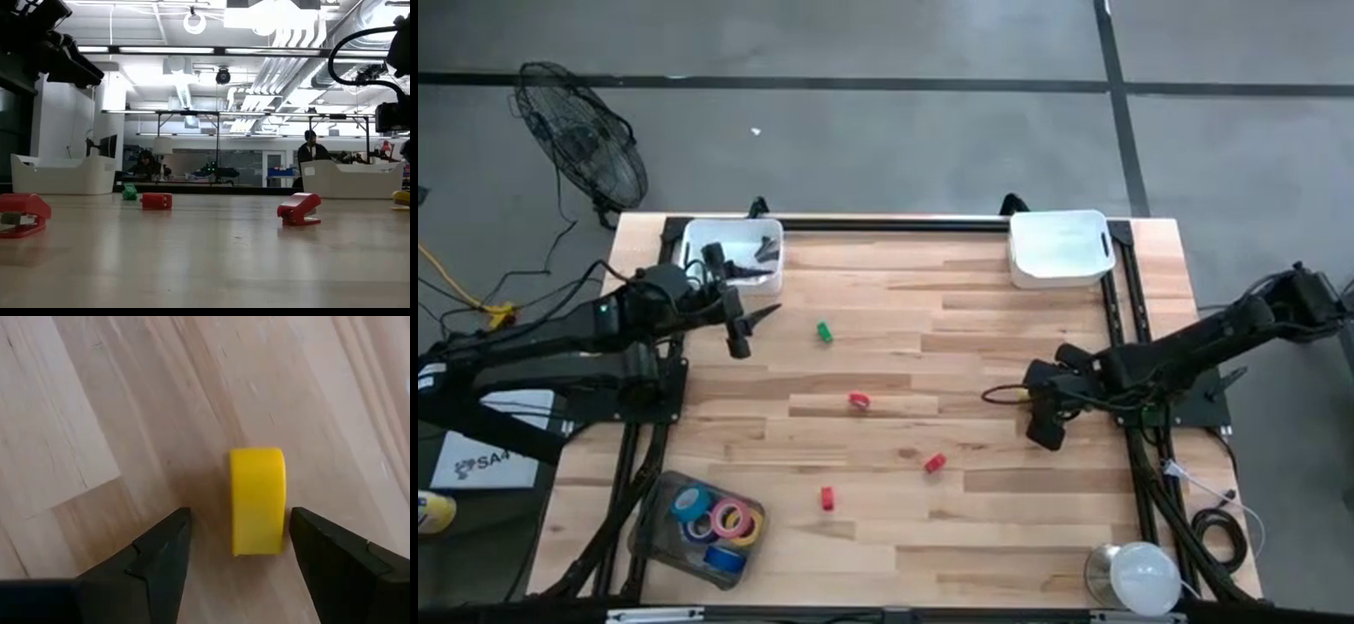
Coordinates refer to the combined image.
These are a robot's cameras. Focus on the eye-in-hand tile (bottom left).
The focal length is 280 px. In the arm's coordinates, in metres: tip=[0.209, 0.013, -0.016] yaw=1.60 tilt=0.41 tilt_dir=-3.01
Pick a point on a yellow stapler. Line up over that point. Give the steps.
Yellow stapler: pixel (258, 501)
Where the gripper would land: (246, 516)
Error right in the image ≈ 0.003 m
Error up in the image ≈ 0.008 m
Image right, in the arm's axes = (cos(yaw), sin(yaw)) = (cos(1.60), sin(1.60)) = (-0.029, 1.000)
Image up, in the arm's axes = (-sin(yaw), cos(yaw)) = (-1.000, -0.029)
Move = error right × image right + error up × image up = 0.003 × (-0.029, 1.000) + 0.008 × (-1.000, -0.029) = (-0.008, 0.003) m
Target = tip + move = (0.209, 0.013) + (-0.008, 0.003) = (0.201, 0.016) m
Length of the move = √((-0.008)² + 0.003²) = 0.009 m
Lined up before moving (within 0.02 m)? 0.009 < 0.02, so yes
